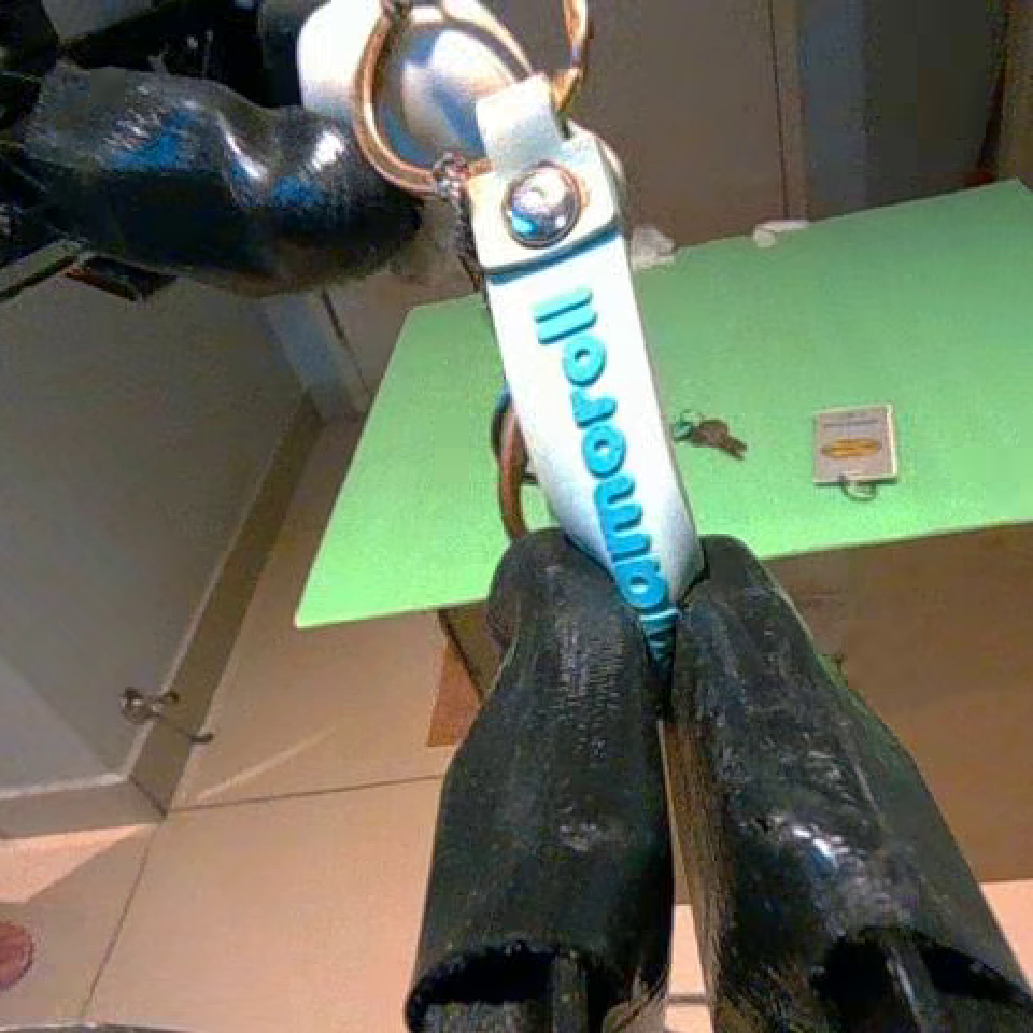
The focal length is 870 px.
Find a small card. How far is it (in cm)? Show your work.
Location: (857, 446)
Edges: (814, 444), (894, 444)
Size in pixels = 894 - 814 = 80 px
True size ≈ 4.9 cm
Distance from the camera = focal length × true size / size in pixels = 870 × 4.9 / 80 = 53.3 cm
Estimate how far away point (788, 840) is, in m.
0.058
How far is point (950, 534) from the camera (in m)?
0.502
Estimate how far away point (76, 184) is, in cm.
11.7
